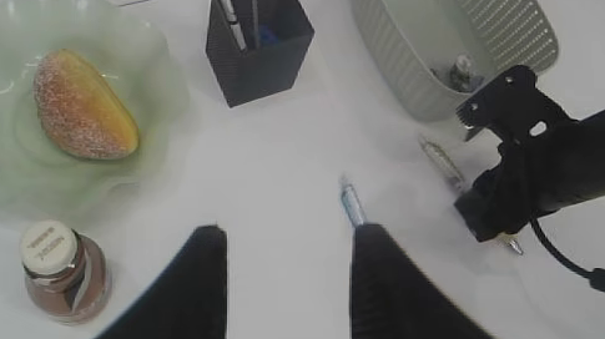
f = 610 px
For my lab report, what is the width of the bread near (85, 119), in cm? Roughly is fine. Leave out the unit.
7

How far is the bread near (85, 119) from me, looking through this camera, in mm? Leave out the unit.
527

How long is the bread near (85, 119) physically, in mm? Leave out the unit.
109

